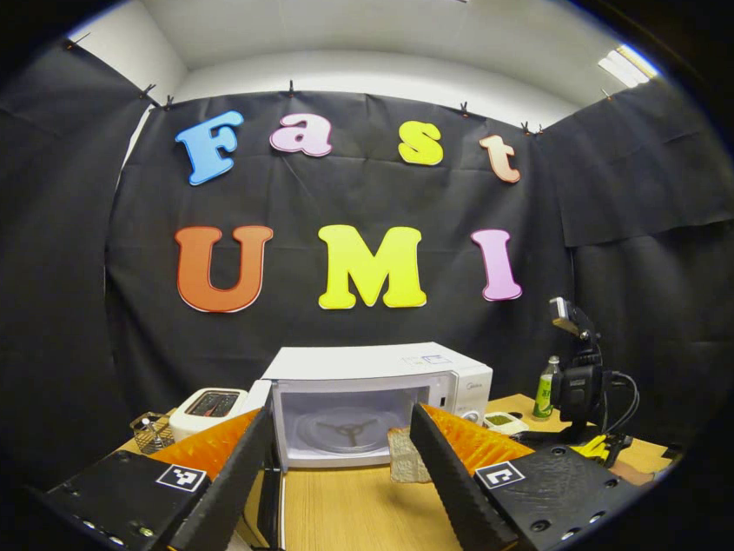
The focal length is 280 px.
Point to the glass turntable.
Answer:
(340, 430)

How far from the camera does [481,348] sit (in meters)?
0.875

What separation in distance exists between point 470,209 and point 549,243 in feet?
1.331

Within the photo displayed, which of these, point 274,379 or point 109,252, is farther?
point 109,252

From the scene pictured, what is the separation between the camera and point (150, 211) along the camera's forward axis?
27.24 inches

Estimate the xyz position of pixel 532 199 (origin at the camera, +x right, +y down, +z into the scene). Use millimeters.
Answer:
(725, -382, 1014)

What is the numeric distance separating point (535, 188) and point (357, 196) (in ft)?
2.701

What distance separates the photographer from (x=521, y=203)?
99.0cm

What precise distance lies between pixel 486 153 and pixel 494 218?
0.353 metres

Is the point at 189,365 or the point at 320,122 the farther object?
the point at 320,122

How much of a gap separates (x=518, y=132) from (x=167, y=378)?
1.891 m

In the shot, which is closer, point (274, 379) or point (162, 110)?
point (274, 379)

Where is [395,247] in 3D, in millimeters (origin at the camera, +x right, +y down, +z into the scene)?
(93, -104, 890)

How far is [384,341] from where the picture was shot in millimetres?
826

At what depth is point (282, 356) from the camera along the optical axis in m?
0.549

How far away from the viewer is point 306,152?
86.5cm

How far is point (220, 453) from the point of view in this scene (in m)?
0.080

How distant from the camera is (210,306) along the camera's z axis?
720 mm
